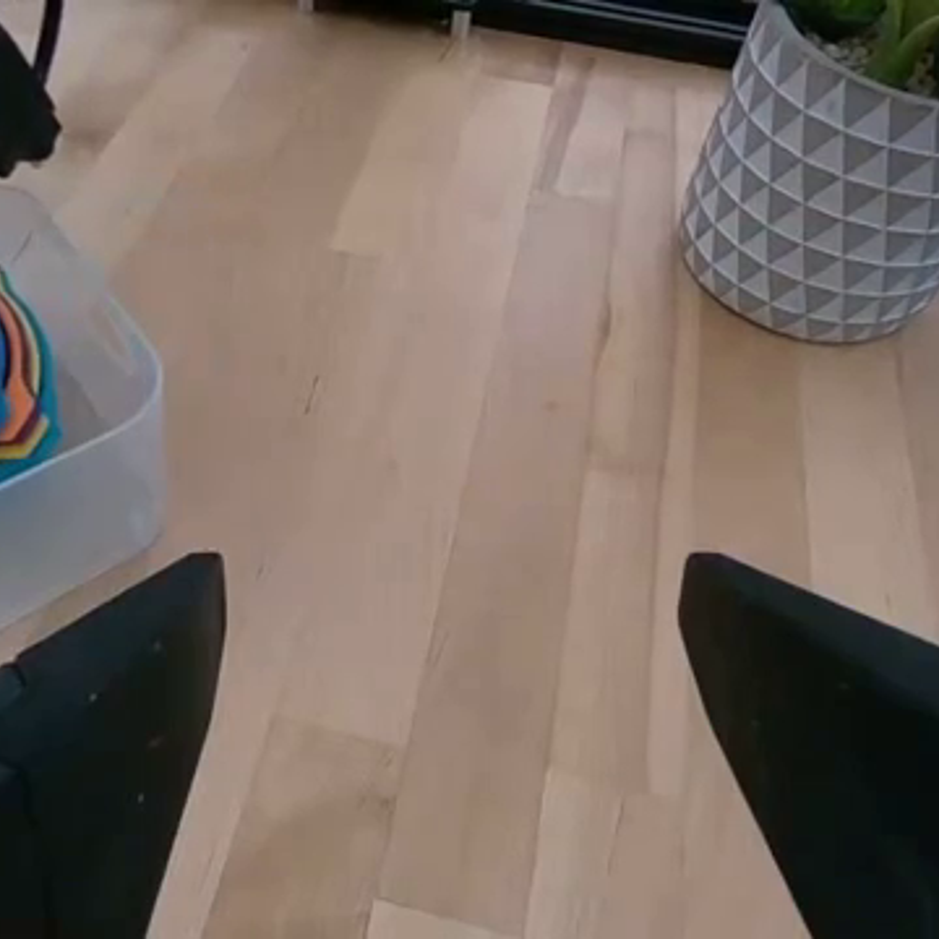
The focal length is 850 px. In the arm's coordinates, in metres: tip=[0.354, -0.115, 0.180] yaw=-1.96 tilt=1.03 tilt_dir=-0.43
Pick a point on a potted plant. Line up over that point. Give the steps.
Potted plant: pixel (906, 103)
Going straight down, the gripper lands at: (367, 907)
Error right in the image ~ 0.192 m
Error up in the image ~ 0.249 m
Image right, in the arm's axes = (cos(yaw), sin(yaw)) = (cos(-1.96), sin(-1.96)) = (-0.379, -0.925)
Image up, in the arm's axes = (-sin(yaw), cos(yaw)) = (0.925, -0.379)
Move = error right * image right + error up * image up = 0.192 * (-0.379, -0.925) + 0.249 * (0.925, -0.379) = (0.158, -0.272) m
New position = tip + move = (0.354, -0.115) + (0.158, -0.272) = (0.512, -0.387) m
Length of the move = sqrt(0.158**2 + (-0.272)**2) = 0.315 m
Already lined up (within 0.02 m)? 0.315 >= 0.02, so no
